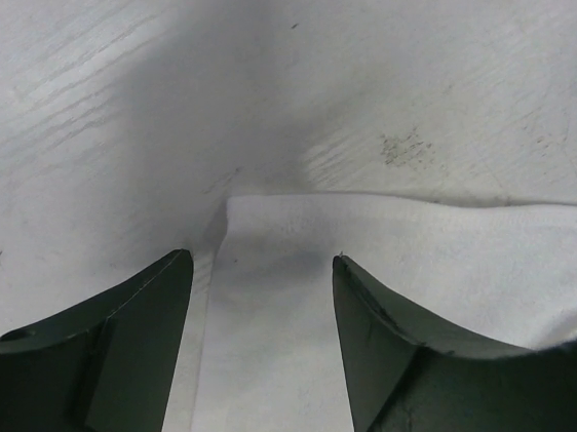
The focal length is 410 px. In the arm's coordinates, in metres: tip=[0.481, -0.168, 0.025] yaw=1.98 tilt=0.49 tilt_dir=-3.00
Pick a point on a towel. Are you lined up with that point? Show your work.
Towel: pixel (514, 273)
Spot straight below the gripper: (258, 253)
Offset right in the image ≈ 0.116 m
Offset up in the image ≈ -0.020 m
Image right, in the arm's axes = (cos(yaw), sin(yaw)) = (cos(1.98), sin(1.98)) = (-0.398, 0.917)
Image up, in the arm's axes = (-sin(yaw), cos(yaw)) = (-0.917, -0.398)
Move = offset right · image right + offset up · image up = 0.116 · (-0.398, 0.917) + (-0.020) · (-0.917, -0.398) = (-0.028, 0.114) m
New position = tip + move = (0.481, -0.168) + (-0.028, 0.114) = (0.453, -0.054) m
Distance to move = √((-0.028)² + 0.114²) = 0.117 m
Lined up (within 0.02 m)? 0.117 ≥ 0.02, so no
